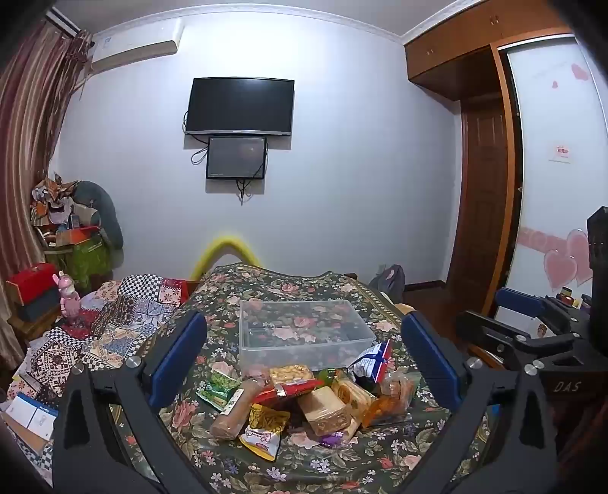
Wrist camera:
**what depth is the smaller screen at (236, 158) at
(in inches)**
56.3in

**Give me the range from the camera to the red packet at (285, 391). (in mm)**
252mm

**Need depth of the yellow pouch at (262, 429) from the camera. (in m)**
0.247m

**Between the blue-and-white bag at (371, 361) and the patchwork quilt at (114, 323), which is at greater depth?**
The patchwork quilt

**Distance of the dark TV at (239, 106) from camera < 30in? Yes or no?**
No

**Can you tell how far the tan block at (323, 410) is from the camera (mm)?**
255mm

